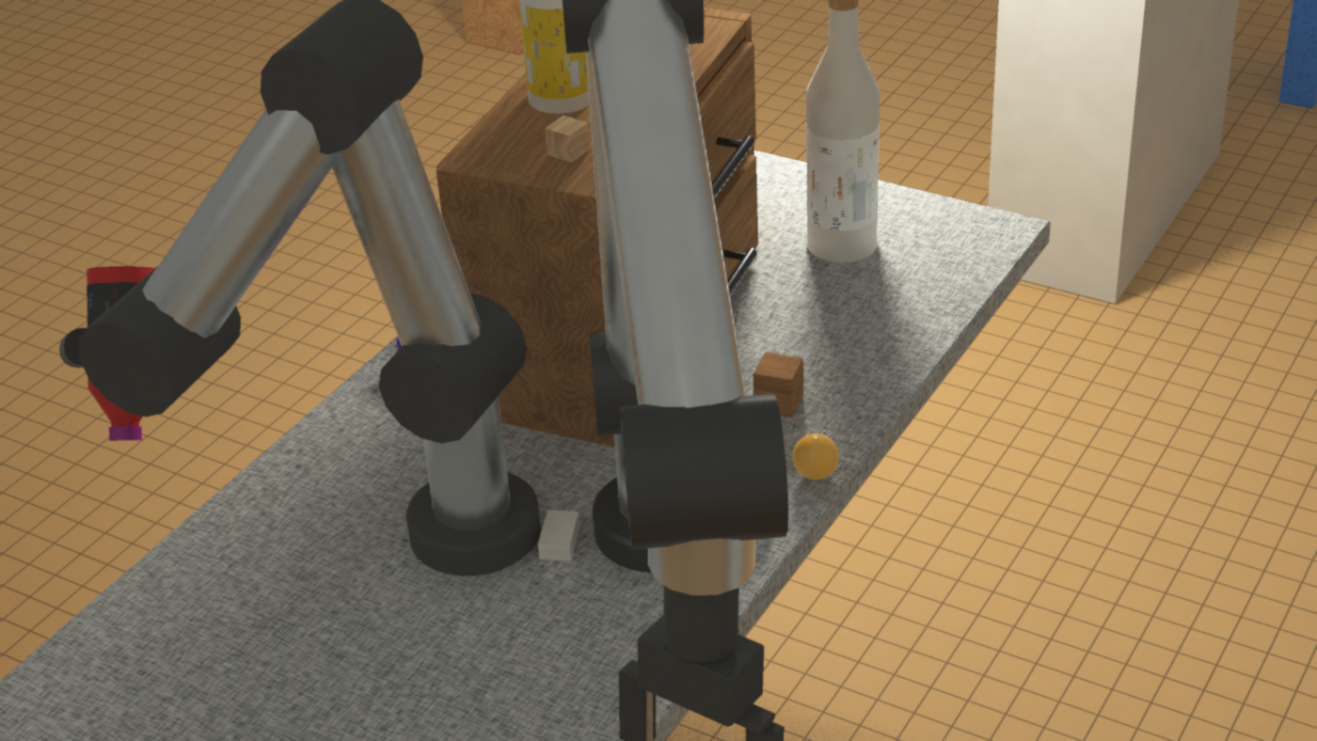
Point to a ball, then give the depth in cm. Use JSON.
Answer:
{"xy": [816, 456], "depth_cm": 187.7}

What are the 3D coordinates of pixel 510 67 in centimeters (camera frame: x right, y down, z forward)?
(-28.3, -58.0, 393.1)

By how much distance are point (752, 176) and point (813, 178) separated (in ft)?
0.226

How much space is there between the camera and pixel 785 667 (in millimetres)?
2570

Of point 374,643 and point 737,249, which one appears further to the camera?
point 737,249

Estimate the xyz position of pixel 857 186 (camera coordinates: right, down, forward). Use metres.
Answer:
(0.208, -0.192, 2.152)

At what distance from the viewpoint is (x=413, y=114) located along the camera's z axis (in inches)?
149.44

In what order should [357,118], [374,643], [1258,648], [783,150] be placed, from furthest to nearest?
1. [783,150]
2. [1258,648]
3. [374,643]
4. [357,118]

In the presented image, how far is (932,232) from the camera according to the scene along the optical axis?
7.362 feet

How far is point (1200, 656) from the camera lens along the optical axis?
255.0cm

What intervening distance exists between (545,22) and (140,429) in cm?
53.6

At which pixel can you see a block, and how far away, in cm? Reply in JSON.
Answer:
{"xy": [559, 535], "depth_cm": 183.0}

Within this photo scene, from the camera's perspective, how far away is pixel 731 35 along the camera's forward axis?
80.41 inches

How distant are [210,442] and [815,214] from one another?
3.909 feet

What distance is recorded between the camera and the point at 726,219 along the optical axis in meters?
2.091

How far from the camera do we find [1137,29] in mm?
2912

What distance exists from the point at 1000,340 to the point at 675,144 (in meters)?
1.859

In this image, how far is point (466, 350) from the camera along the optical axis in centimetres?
171.0

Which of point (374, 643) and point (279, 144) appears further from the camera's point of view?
point (374, 643)
